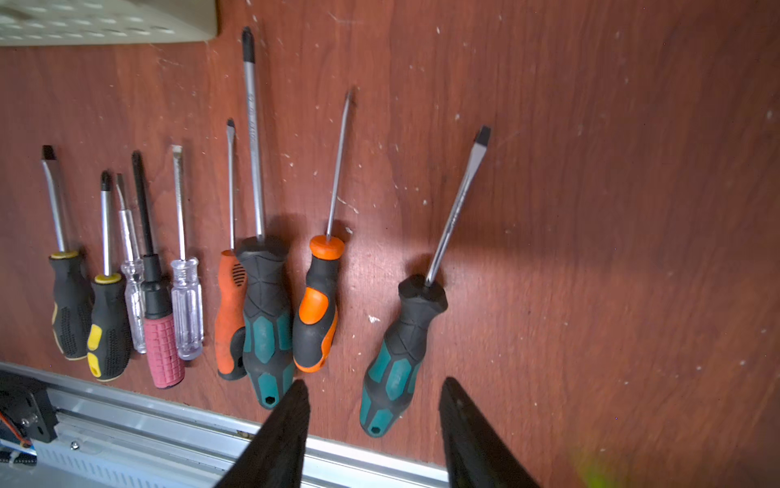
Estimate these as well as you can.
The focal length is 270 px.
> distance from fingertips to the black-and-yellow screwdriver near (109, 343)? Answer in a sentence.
The gap between the jaw tips and the black-and-yellow screwdriver near (109, 343) is about 9.5 inches.
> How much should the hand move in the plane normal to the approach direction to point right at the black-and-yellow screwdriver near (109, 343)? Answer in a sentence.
To line the gripper up with the black-and-yellow screwdriver near (109, 343) in its own frame, it should move 8.3 inches to the left and 2.9 inches down.
